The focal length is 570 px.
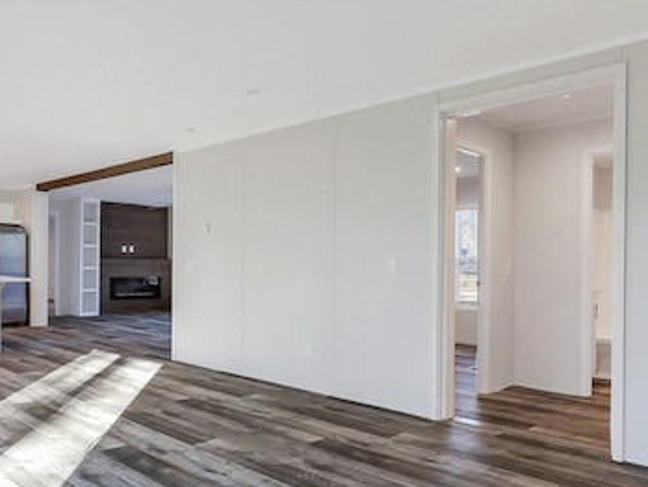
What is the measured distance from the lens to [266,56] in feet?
12.3

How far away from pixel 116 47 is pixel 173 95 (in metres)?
1.05

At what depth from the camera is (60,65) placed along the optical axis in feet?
12.6

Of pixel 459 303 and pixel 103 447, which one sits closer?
pixel 103 447

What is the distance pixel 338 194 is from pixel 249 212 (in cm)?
119

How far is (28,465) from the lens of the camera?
3.21 metres

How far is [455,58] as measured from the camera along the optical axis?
12.5 ft

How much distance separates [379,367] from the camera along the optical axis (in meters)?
4.67

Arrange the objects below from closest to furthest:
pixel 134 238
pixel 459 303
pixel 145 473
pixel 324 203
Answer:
pixel 145 473 → pixel 324 203 → pixel 459 303 → pixel 134 238

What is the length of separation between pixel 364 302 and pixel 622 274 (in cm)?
194

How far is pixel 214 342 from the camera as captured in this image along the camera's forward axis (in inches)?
243

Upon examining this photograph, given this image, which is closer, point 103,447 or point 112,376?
point 103,447

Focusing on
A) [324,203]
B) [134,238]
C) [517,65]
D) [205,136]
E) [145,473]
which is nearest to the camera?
[145,473]

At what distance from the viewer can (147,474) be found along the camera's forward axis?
10.3ft

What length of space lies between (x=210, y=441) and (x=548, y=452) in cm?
217

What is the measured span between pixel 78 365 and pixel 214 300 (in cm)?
173

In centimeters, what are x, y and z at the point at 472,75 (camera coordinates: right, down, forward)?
(104, -119, 412)

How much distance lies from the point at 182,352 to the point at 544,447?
4141 mm

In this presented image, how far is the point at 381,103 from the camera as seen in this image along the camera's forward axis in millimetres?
4705

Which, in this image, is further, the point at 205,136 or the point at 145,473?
the point at 205,136

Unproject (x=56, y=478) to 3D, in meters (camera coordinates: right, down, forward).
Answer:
(-1.47, 1.29, 3.03)

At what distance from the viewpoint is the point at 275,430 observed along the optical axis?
401 centimetres

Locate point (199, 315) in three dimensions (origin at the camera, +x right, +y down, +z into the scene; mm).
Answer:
(-1416, 811, 6361)
